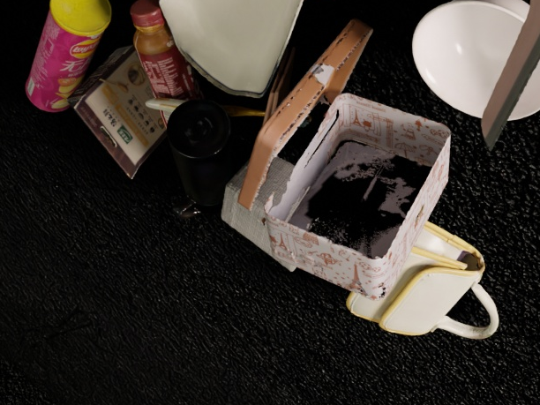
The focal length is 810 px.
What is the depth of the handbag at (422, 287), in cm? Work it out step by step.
Edge pixels: (346, 306), (496, 306)
Real span parallel to the image plane ≈ 17.4 cm
Span in pixels = 496 - 346 = 150 px
Depth = focal length × real span / span in pixels = 810 × 17.4 / 150 = 94.0 cm
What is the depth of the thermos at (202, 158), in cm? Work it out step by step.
Edge pixels: (193, 99), (211, 208)
Real span parallel to the image plane ≈ 13.0 cm
Span in pixels = √((211 - 193)² + (208 - 99)²) = 110 px
Depth = focal length × real span / span in pixels = 810 × 13.0 / 110 = 95.7 cm
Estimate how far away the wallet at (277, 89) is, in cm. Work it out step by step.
Edge pixels: (294, 46), (267, 123)
Real span parallel to the image plane ≈ 8.4 cm
Span in pixels = √((294 - 267)² + (123 - 46)²) = 82 px
Depth = focal length × real span / span in pixels = 810 × 8.4 / 82 = 83.0 cm
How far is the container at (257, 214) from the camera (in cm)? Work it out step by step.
Edge pixels: (281, 158), (283, 267)
Real span parallel to the image plane ≈ 13.2 cm
Span in pixels = √((283 - 281)² + (267 - 158)²) = 109 px
Depth = focal length × real span / span in pixels = 810 × 13.2 / 109 = 98.1 cm
